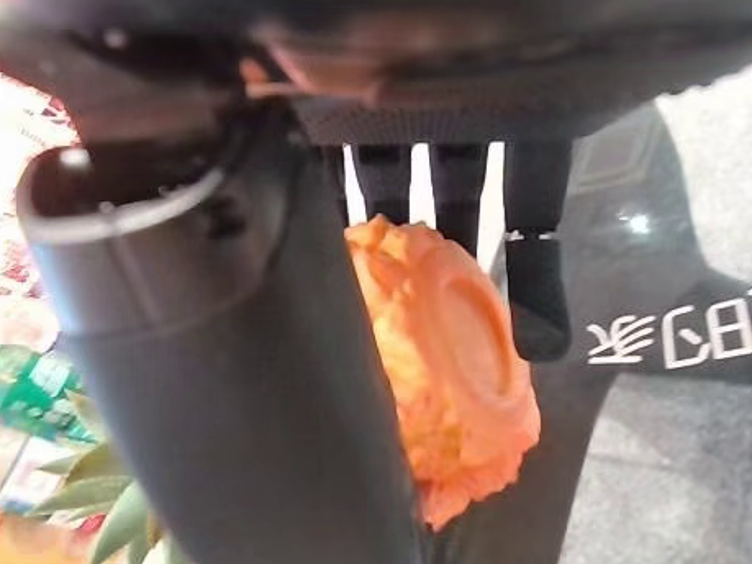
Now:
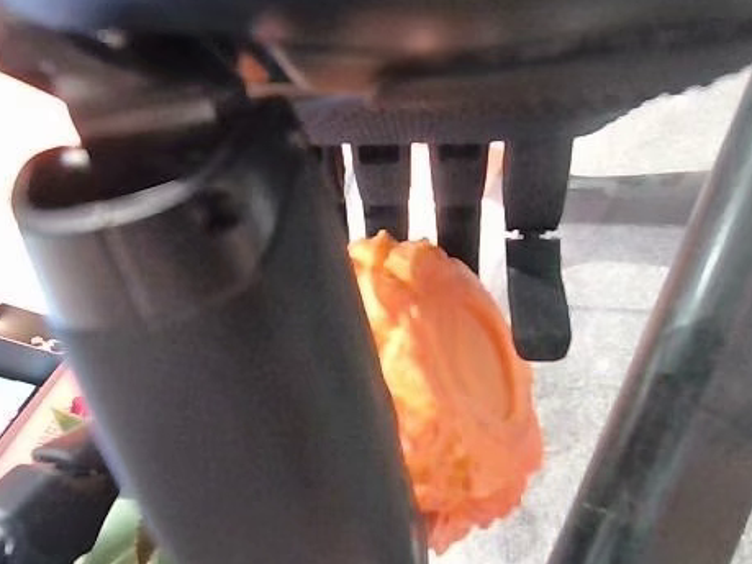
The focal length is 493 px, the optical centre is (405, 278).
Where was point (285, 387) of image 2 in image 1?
on the gripper
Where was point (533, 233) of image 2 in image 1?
on the gripper
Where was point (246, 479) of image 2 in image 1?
on the gripper
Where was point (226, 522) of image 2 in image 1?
on the gripper
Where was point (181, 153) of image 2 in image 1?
on the gripper
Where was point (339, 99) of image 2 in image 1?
on the gripper
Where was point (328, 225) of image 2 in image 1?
on the gripper
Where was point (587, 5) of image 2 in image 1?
on the gripper
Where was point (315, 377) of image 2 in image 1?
on the gripper
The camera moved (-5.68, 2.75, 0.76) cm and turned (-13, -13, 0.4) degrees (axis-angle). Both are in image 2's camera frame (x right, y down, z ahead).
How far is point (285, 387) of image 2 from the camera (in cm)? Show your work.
Same point in image 1: it moves with the camera, so can't triangulate
Estimated depth ≈ 6.5 cm
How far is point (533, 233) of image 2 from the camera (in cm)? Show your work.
Same point in image 1: it moves with the camera, so can't triangulate
Estimated depth ≈ 14.1 cm
